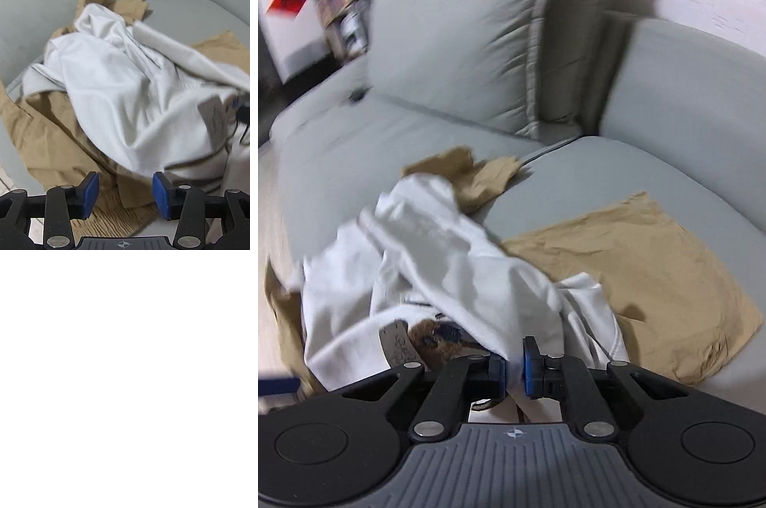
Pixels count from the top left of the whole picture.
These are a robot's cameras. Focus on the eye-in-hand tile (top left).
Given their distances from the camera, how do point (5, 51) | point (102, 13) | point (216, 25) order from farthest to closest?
1. point (216, 25)
2. point (5, 51)
3. point (102, 13)

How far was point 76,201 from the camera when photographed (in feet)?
0.306

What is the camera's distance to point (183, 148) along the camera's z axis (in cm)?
19.3

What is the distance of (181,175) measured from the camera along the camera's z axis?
198 millimetres

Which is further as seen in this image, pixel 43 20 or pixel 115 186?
pixel 43 20

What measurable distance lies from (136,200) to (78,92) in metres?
0.116

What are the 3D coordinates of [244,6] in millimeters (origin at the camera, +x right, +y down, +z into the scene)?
(337, -339, 497)

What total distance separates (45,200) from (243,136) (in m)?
0.179

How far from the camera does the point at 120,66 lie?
22.8 centimetres

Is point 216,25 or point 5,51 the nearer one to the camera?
point 5,51

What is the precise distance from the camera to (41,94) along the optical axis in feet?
0.692

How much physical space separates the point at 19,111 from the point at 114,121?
0.097 meters

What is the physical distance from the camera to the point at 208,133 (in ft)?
0.628

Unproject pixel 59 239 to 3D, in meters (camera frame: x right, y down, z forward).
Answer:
(-0.021, 0.036, 0.061)

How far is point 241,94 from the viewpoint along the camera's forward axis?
0.617 feet

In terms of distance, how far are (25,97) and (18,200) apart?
0.150 m

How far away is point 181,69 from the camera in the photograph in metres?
0.220
